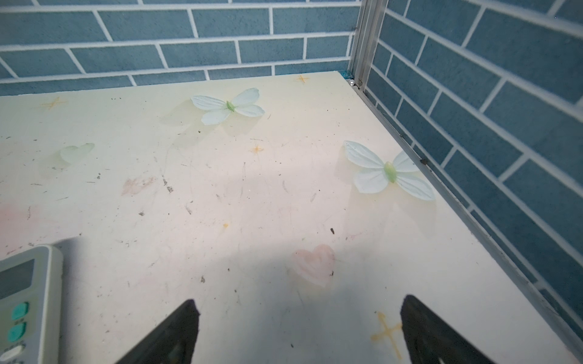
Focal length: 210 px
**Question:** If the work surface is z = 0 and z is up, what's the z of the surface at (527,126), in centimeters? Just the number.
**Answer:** 6.4

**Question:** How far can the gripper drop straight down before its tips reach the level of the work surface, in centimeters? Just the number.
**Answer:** 6.3

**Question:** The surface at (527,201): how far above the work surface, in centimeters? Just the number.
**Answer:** 1.5

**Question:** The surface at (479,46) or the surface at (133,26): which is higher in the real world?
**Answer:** surface at (479,46)

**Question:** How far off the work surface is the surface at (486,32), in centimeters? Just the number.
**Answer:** 10.9

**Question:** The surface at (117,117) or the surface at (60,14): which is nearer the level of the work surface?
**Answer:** surface at (117,117)

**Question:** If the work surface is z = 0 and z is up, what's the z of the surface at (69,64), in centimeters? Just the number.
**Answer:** 2.2

